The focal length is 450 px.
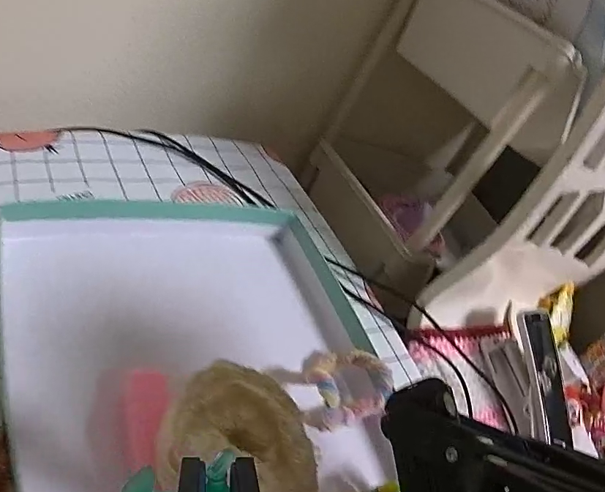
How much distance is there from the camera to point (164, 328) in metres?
0.26

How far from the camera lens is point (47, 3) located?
0.32 m

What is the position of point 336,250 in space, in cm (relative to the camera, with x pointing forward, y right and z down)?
(42.7, 3.3, 0.3)

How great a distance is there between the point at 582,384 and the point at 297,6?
0.56 meters

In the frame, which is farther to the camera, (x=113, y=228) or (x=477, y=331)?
(x=477, y=331)

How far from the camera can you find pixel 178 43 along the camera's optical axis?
0.42m

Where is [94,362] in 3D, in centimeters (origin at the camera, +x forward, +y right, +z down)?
(22.2, -11.4, 6.2)

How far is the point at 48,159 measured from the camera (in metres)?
0.34

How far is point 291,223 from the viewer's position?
37.4 centimetres

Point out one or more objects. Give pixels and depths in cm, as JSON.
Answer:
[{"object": "pink comb", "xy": [144, 414], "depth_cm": 19.3}]

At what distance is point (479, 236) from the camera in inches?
27.62

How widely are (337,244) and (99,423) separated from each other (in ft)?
0.94

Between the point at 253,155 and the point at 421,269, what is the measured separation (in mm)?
215

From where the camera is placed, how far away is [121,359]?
0.23m

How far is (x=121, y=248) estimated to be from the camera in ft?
0.96

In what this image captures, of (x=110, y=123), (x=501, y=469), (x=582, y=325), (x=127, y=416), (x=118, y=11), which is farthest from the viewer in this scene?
(x=582, y=325)

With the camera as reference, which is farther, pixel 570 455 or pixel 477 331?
pixel 477 331

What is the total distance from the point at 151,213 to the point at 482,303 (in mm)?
343
